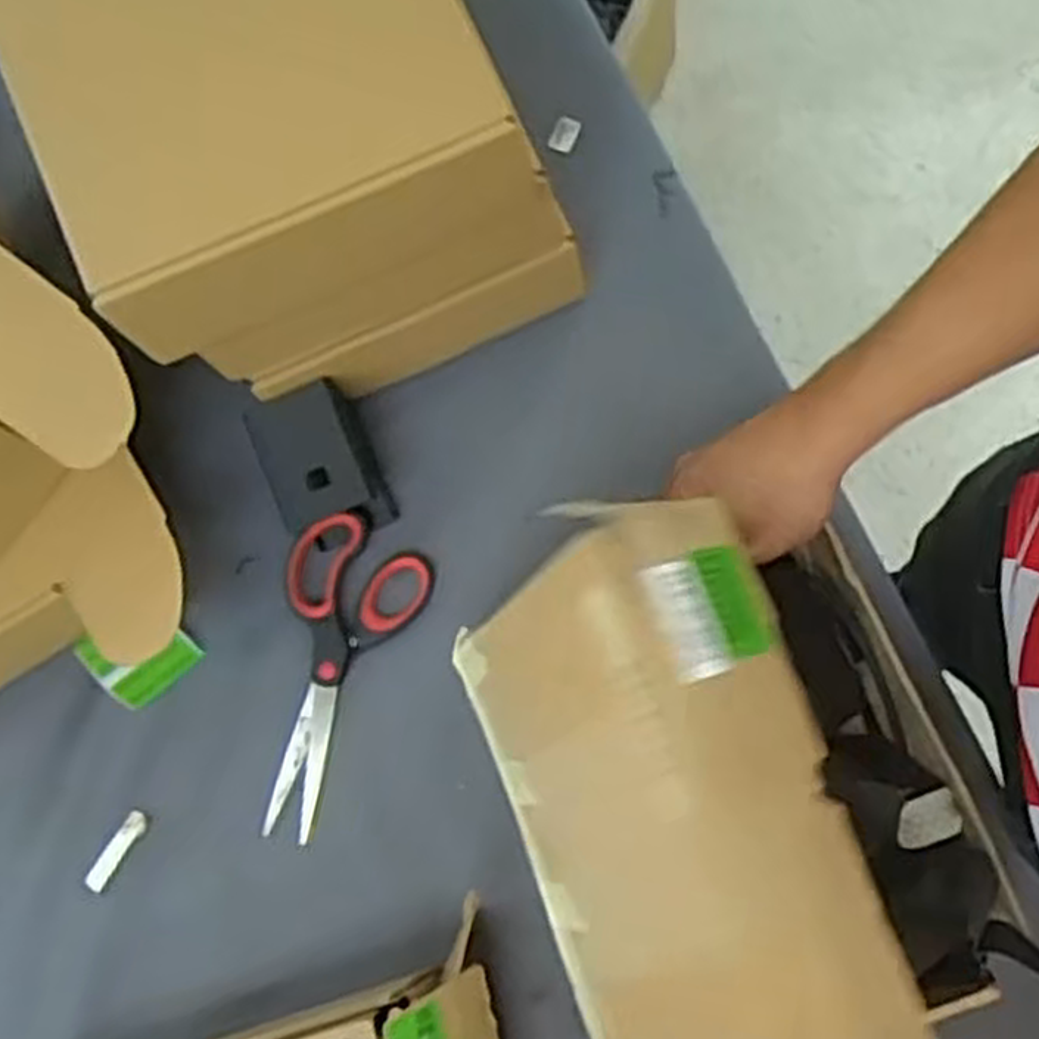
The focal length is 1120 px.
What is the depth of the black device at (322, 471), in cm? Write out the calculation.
Edge pixels: (318, 381), (376, 528)
Actual size: about 9.3 cm
Size in pixels = sqrt((376 - 318)^2 + (528 - 381)^2) = 158 px
Depth = focal length * actual size / size in pixels = 1120 * 9.3 / 158 = 65.9 cm
